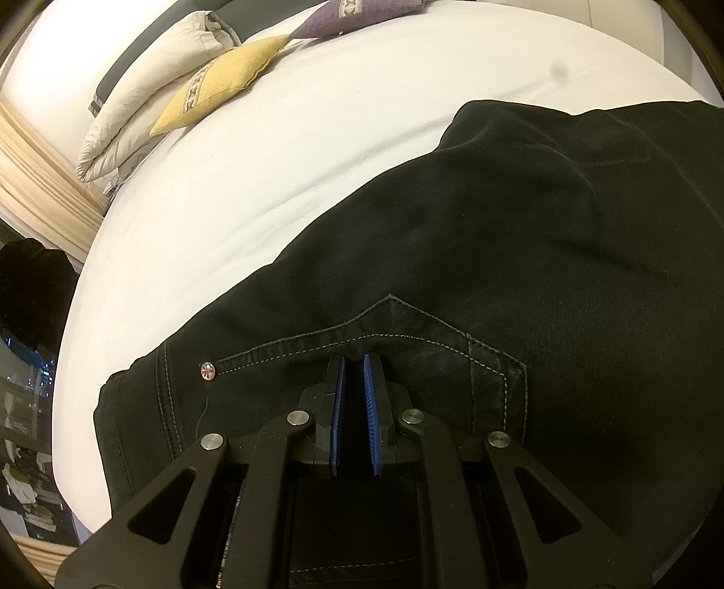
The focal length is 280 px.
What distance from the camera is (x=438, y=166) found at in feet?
0.47

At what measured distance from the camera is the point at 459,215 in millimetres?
129

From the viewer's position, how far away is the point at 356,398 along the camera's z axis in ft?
0.35

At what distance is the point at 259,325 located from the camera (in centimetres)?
13.4

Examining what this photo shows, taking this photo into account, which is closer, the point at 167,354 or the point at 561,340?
the point at 561,340

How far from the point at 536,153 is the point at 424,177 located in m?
0.07

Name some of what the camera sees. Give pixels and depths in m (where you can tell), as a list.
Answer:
- bed (317,150)
- back pocket (407,335): 0.113 m
- pants (521,254): 0.112 m
- rivet (208,370)

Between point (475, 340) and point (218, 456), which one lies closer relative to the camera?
point (218, 456)

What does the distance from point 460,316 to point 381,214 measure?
0.07 metres

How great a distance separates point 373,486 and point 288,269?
0.11 m

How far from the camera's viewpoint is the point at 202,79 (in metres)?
0.53

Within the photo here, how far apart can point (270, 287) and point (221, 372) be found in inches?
2.01

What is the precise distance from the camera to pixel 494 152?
13.3cm

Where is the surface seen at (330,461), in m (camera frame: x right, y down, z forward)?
(-0.006, 0.043, 0.065)

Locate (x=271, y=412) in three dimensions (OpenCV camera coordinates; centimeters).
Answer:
(-3.7, 5.1, 11.4)

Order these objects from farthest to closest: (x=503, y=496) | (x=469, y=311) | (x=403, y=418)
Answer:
(x=469, y=311) → (x=403, y=418) → (x=503, y=496)

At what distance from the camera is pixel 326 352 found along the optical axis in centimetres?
12.1

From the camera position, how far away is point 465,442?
7.0 cm
